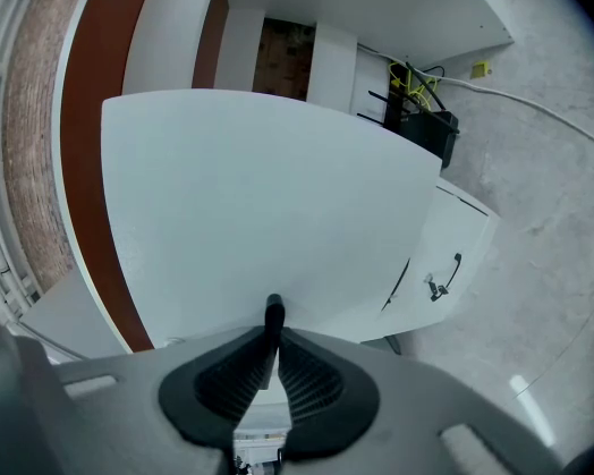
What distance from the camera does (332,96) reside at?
483 millimetres

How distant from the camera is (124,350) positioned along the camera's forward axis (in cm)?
27.2

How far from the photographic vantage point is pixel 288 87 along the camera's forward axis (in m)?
0.530

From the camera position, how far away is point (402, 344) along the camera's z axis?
528mm

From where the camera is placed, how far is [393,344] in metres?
0.550

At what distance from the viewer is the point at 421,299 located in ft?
0.973

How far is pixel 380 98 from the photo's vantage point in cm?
51.3

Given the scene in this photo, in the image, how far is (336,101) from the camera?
1.617 feet
